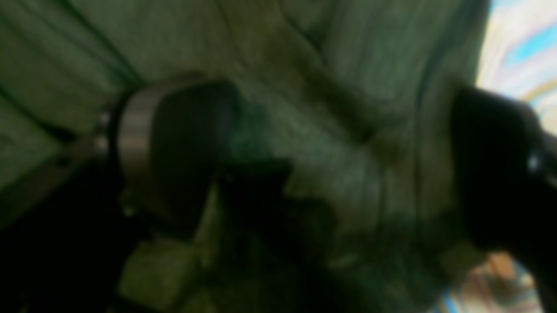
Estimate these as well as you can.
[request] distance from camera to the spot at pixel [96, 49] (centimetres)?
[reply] The spot at pixel [96, 49] has a depth from the camera of 12.5 centimetres.
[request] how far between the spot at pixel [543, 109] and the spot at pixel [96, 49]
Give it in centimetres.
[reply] A straight line from the spot at pixel [543, 109] to the spot at pixel [96, 49] would be 13.6 centimetres long.
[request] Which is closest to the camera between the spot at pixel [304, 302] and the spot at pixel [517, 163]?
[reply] Between the spot at pixel [517, 163] and the spot at pixel [304, 302], the nearer to the camera turns out to be the spot at pixel [517, 163].
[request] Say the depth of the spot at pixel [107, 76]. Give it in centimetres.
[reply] In camera coordinates, the spot at pixel [107, 76] has a depth of 12.6 centimetres.
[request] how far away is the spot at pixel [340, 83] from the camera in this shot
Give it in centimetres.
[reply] The spot at pixel [340, 83] has a depth from the camera of 9.9 centimetres.
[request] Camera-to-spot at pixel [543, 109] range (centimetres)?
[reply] Seen from the camera, the spot at pixel [543, 109] lies at a depth of 10.4 centimetres.
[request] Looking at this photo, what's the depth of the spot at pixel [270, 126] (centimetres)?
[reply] Judging by eye, the spot at pixel [270, 126] is 11.0 centimetres from the camera.
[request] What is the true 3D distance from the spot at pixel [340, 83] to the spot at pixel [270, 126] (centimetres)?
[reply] The spot at pixel [340, 83] and the spot at pixel [270, 126] sit about 2.4 centimetres from each other.
